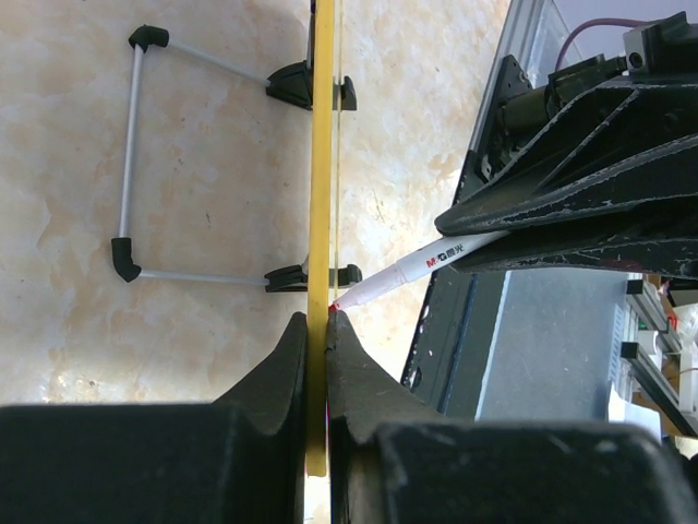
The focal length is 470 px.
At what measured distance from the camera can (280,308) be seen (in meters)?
0.34

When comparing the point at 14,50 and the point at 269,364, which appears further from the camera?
the point at 14,50

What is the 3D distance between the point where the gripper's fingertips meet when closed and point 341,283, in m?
0.22

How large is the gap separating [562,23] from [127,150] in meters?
0.78

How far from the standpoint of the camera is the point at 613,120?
166 mm

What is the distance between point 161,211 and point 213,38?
0.13 meters

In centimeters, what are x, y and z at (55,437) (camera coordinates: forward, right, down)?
(3.1, -2.0, 1.2)

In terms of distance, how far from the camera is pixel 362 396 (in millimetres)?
81

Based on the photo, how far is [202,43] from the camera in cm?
31.5

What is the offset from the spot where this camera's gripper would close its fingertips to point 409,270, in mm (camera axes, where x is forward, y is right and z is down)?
(33, 32, -16)

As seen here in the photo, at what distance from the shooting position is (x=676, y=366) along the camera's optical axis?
1058mm

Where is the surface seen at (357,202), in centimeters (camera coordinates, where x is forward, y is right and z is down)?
(41.1, 0.6, -5.1)

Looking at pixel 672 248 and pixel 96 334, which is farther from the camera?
pixel 96 334

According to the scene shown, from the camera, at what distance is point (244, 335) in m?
0.32

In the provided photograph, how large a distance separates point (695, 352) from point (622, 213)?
1.21 metres

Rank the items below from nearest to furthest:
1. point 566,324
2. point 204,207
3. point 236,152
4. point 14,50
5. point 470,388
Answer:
point 14,50, point 204,207, point 236,152, point 470,388, point 566,324

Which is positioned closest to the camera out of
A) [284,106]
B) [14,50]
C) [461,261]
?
[461,261]

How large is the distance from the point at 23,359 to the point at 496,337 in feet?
1.52

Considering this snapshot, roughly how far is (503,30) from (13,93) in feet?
1.98

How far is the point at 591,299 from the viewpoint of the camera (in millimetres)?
763

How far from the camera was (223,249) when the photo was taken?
31.3 cm

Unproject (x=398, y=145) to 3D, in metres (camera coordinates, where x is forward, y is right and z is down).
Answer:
(0.459, 0.047, -0.112)

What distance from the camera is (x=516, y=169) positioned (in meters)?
0.19

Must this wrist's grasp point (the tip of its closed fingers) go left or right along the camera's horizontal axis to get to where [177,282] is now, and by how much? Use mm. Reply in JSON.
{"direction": "left", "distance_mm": 98}

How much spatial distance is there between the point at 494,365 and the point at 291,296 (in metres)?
0.29

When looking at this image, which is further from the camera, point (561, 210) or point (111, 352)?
point (111, 352)

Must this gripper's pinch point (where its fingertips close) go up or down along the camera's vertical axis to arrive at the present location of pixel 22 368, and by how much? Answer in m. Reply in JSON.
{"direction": "down", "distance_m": 0.034}
